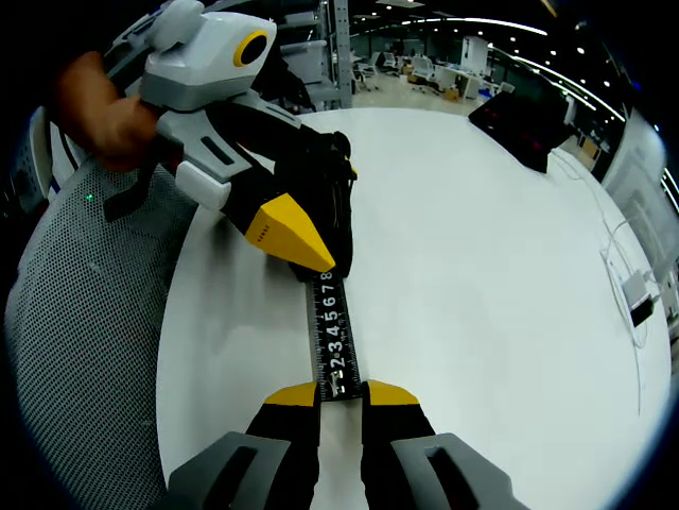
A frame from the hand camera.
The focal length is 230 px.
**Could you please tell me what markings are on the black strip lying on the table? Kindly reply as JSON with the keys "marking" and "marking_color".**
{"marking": "numbers and ruler lines", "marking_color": "white"}

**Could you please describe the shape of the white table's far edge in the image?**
The far edge of the table appears as a rounded curve.

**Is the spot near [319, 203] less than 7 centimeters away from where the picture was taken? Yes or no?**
No.

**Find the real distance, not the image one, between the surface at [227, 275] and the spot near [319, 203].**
10.4 centimeters.

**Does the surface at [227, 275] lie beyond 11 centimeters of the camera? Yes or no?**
Yes.

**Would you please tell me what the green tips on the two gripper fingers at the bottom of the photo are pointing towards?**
The tips of those gripper fingers are actually yellow rather than green, and they point towards the black strip with numbers on it.

